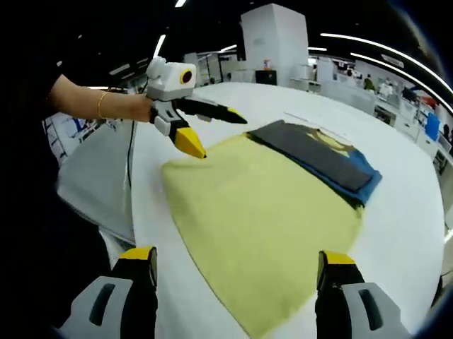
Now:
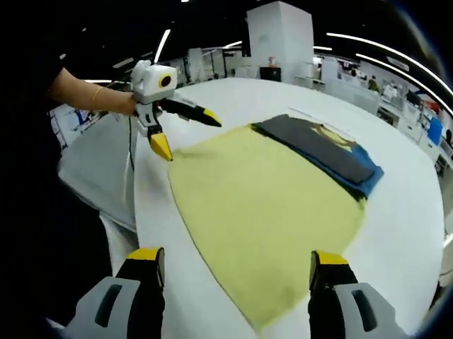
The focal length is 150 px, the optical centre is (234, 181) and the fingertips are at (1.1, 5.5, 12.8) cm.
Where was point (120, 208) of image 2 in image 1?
[119, 220]
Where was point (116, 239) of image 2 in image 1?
[117, 253]
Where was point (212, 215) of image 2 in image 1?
[207, 225]
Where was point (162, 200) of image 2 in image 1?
[159, 211]
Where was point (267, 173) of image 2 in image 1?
[262, 183]
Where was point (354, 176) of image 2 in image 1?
[352, 183]
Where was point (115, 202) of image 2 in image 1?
[114, 213]
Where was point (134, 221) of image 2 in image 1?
[133, 233]
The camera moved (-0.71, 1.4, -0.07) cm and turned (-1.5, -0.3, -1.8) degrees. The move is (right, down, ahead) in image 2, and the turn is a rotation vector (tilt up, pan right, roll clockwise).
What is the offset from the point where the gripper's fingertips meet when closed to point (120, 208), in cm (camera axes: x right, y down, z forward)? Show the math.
In image 1: (119, 220)
Lens distortion: too large to triangulate
Depth by eye ~ 21.1 cm
Right of the camera ~ -20.4 cm
Down from the camera ~ 4.8 cm
Offset = (right, down, depth) - fingertips = (-20.4, 4.8, 21.1) - (1.1, 5.5, 12.8) = (-21.5, -0.7, 8.3) cm
Between the fingers? no
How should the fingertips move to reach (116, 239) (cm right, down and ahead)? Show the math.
In image 1: (117, 253)
Lens distortion: too large to triangulate
Depth by eye ~ 16.6 cm
Right of the camera ~ -18.2 cm
Down from the camera ~ 9.0 cm
Offset = (right, down, depth) - fingertips = (-18.2, 9.0, 16.6) - (1.1, 5.5, 12.8) = (-19.3, 3.5, 3.8) cm
Between the fingers? no
